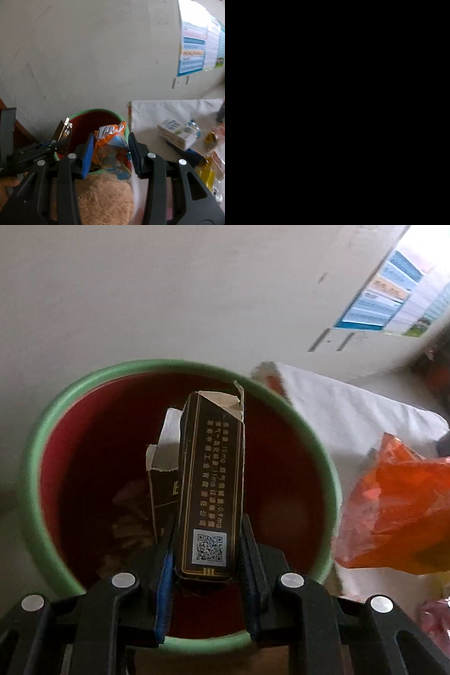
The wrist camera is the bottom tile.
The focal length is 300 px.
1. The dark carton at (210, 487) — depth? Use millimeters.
103 millimeters
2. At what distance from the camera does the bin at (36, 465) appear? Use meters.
0.151 meters
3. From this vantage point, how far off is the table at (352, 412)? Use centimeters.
39.2 centimeters
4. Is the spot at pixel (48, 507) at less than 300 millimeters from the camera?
yes
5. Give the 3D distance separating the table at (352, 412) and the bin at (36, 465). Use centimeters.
38.5 centimeters
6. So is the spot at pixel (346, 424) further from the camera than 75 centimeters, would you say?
no
